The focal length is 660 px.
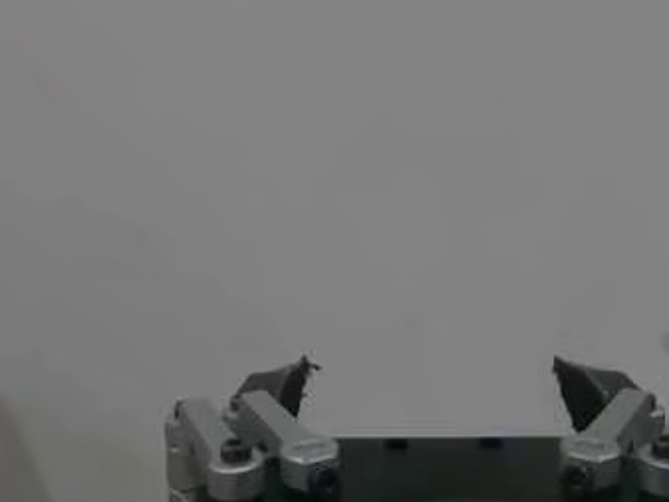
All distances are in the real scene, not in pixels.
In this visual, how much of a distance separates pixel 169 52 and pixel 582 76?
35.7 centimetres

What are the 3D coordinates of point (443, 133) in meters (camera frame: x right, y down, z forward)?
(0.096, -0.102, 0.557)

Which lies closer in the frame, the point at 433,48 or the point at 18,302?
the point at 433,48

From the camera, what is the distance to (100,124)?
60.3 cm

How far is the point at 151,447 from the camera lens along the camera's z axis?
0.677m

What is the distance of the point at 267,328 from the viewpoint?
0.626m

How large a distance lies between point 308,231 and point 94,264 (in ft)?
0.680

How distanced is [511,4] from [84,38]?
371 mm

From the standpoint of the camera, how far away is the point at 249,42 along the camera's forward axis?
565mm

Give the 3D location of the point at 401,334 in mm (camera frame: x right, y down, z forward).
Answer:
(64, 77, 608)

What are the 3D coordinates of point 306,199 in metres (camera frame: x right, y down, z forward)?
(-0.023, -0.047, 0.589)

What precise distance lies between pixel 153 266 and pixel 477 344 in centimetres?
30.9

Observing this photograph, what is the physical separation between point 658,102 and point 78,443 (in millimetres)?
638

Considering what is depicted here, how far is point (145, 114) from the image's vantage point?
59.4cm

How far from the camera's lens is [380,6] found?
541 millimetres

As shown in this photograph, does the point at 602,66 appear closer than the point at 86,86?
Yes

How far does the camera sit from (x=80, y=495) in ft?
2.309

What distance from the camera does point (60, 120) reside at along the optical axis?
60.7 cm

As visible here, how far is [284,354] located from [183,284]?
4.51 inches

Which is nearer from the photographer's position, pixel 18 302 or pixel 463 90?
pixel 463 90

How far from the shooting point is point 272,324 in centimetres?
62.4
